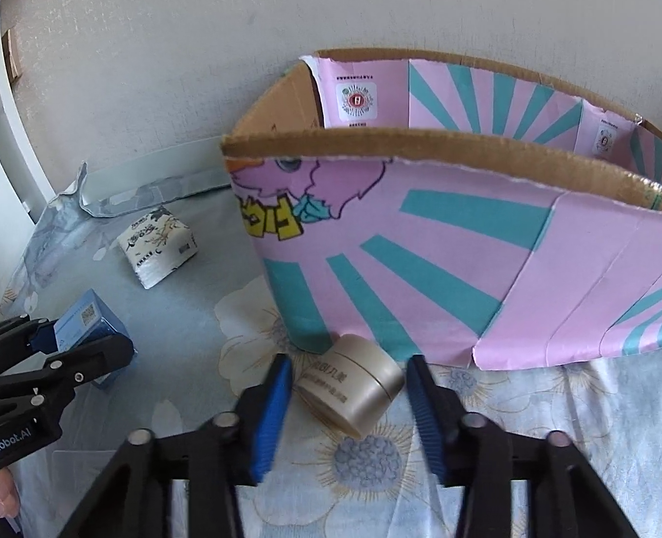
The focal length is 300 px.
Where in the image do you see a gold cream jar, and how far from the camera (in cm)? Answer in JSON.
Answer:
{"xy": [351, 385], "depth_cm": 9.6}

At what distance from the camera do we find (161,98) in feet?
0.69

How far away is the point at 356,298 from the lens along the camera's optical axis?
0.334 feet

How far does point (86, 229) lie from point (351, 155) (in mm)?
334

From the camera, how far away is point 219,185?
25.9 centimetres

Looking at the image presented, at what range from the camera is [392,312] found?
0.342 feet

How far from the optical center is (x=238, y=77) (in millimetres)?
219

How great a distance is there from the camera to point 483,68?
15.9 centimetres

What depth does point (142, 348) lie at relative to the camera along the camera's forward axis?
0.500 feet

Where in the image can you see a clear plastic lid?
(84,466)

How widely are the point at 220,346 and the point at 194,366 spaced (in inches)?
0.73

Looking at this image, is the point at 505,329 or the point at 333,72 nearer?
the point at 505,329

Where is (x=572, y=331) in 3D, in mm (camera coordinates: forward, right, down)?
(100, 107, 27)

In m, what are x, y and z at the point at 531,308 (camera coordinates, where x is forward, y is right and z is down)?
(0.091, 0.073, 0.014)

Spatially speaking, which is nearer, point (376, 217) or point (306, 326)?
point (376, 217)

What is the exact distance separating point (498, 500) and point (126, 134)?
0.34 meters

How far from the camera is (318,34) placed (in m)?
0.20

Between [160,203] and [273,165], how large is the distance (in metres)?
0.24

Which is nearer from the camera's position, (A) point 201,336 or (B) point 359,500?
(B) point 359,500
